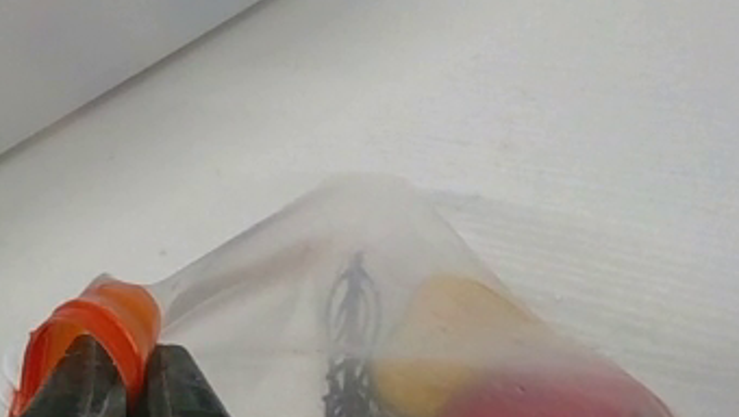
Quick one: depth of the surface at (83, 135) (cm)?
Its depth is about 50.0cm.
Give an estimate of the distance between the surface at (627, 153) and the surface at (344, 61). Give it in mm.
Somewhere around 138mm.
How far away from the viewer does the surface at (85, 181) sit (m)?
Around 0.486m.
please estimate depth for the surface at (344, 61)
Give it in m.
The camera is 0.474m from the surface at (344, 61).
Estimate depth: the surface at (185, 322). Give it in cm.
Roughly 42.4cm.
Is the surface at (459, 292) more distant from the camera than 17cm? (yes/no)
Yes.
